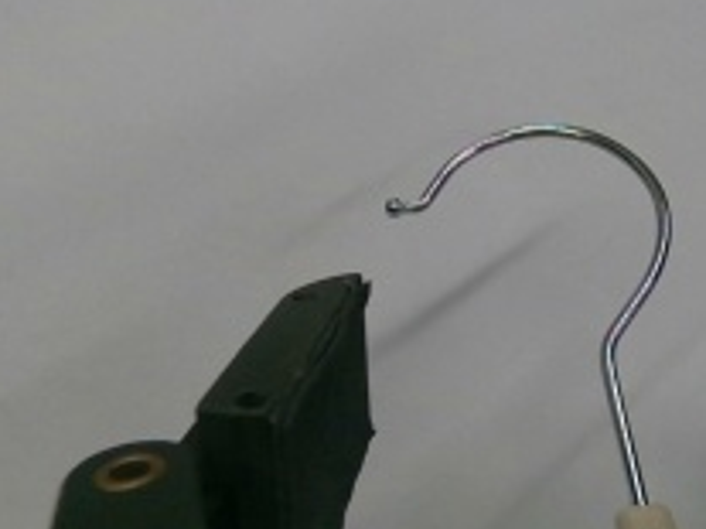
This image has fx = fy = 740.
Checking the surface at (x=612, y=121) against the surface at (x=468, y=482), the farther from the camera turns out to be the surface at (x=612, y=121).
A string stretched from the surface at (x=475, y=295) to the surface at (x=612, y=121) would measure 2.8 inches.
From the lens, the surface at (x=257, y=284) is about 7.2 inches away.
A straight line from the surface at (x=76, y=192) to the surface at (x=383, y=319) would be 3.3 inches long.
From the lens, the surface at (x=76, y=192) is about 7.9 inches away.
